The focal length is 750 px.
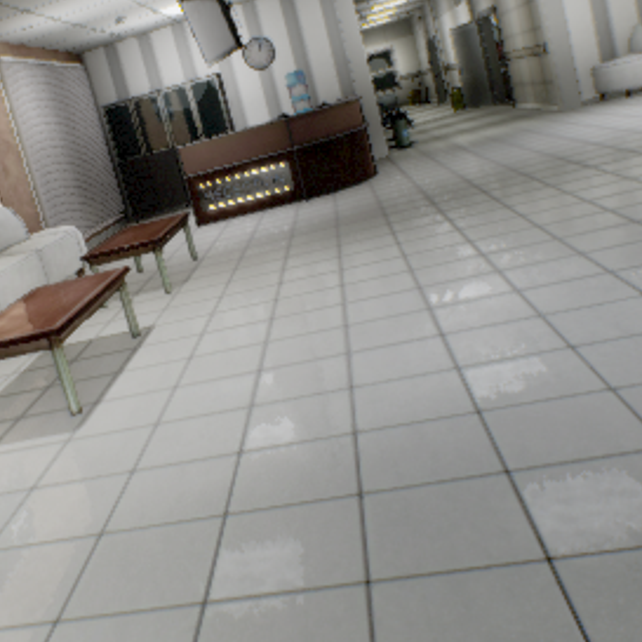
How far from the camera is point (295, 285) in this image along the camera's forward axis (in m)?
6.02

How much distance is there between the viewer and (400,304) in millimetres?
4914

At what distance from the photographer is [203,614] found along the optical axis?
7.65 feet

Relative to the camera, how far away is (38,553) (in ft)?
9.32

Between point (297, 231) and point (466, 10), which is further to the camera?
point (466, 10)

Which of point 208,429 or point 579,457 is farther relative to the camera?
point 208,429

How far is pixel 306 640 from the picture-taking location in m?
2.16

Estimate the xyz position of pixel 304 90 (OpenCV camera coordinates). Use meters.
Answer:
(-0.35, -4.19, 13.37)

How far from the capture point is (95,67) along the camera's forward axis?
13.2 meters

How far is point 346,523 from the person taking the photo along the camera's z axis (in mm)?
2667

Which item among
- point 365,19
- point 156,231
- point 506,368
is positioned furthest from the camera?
point 365,19

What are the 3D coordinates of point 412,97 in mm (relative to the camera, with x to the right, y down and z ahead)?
(3156, -8235, 27770)

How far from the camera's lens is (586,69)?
525 inches

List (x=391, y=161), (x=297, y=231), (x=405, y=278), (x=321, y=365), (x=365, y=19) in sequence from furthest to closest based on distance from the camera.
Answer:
(x=365, y=19) → (x=391, y=161) → (x=297, y=231) → (x=405, y=278) → (x=321, y=365)

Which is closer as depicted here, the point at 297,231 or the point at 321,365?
the point at 321,365

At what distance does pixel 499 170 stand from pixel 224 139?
3675 mm

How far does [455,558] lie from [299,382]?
1.73 meters

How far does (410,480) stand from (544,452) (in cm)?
47

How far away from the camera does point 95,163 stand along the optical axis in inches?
487

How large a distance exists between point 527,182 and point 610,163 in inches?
29.7

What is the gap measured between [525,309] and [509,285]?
49cm

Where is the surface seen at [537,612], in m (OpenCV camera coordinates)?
(0.52, 0.72, 2.13)

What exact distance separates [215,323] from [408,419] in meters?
2.46
